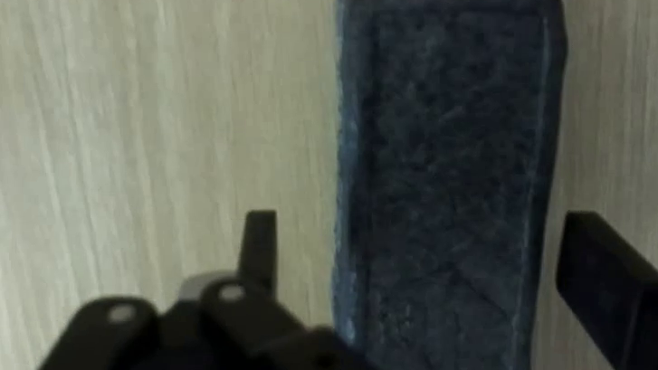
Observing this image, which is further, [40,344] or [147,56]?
[40,344]

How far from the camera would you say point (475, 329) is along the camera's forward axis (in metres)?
0.163

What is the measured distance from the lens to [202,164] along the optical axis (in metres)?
0.183

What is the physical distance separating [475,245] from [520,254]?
0.011 m

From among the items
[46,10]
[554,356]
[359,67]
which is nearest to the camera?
[359,67]

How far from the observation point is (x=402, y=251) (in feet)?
0.516

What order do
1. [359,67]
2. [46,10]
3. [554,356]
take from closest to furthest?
[359,67], [46,10], [554,356]

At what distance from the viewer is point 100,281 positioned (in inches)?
7.68

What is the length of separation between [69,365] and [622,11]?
15.0 cm

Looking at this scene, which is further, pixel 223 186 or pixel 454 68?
pixel 223 186

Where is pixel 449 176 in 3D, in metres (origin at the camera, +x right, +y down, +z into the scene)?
(0.027, -0.002, 0.152)

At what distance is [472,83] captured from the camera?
146 mm

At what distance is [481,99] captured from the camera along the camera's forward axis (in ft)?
0.482

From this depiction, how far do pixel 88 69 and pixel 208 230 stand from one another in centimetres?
5.5

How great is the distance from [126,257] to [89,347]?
0.093 m

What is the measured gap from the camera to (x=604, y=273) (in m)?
0.144

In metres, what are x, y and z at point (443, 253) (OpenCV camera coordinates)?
(0.027, 0.016, 0.157)

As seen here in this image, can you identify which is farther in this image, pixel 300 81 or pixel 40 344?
pixel 40 344

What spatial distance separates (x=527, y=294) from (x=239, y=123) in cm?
8.5

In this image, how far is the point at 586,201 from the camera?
18.5 centimetres

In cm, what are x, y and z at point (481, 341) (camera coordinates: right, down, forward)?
(3.7, 3.8, 16.4)

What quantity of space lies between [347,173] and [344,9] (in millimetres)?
37

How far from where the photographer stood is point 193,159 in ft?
0.599
